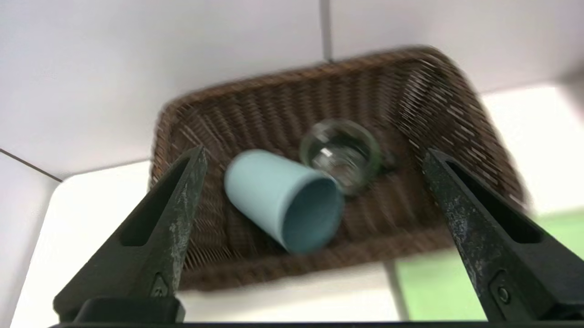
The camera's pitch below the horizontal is 59 deg.
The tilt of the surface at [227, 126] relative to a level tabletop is 81 deg.
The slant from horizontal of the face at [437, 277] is 1 deg.
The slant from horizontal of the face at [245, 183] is 37 deg.
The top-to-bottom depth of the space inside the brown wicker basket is 10.0 centimetres.
